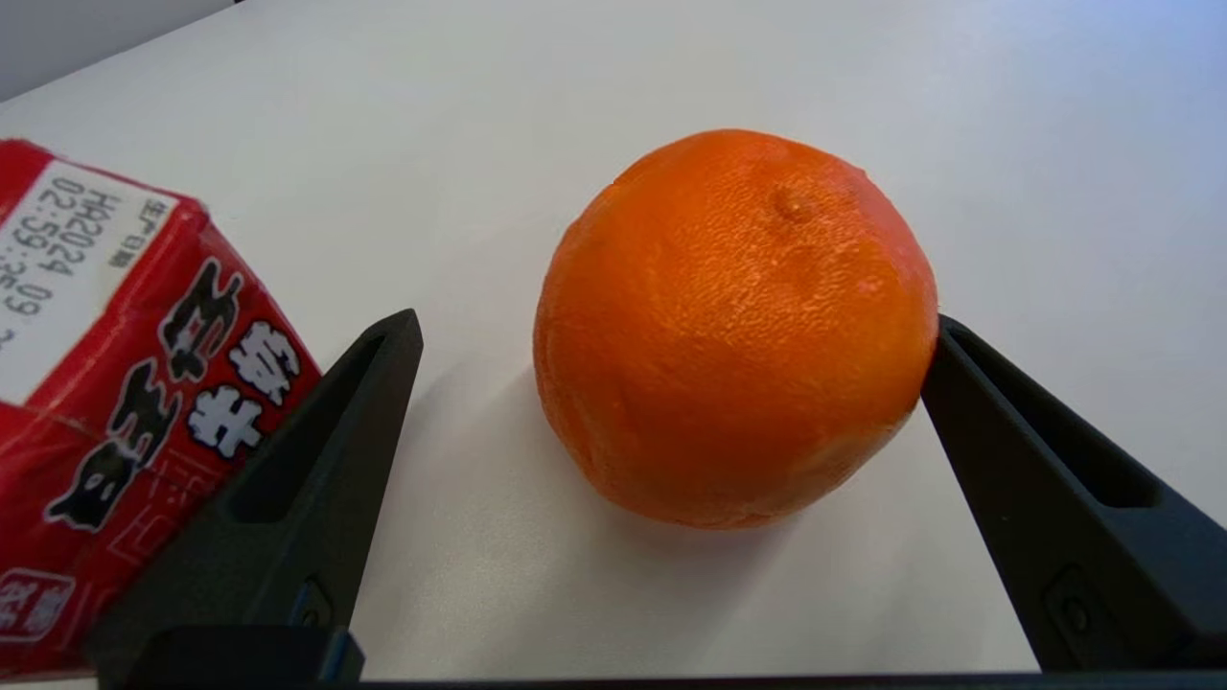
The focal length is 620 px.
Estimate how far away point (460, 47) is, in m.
0.21
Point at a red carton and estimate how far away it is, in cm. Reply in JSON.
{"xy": [159, 370], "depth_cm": 6.9}
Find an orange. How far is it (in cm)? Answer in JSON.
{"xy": [734, 332], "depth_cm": 8.6}
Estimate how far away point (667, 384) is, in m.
0.09
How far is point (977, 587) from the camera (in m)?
0.15
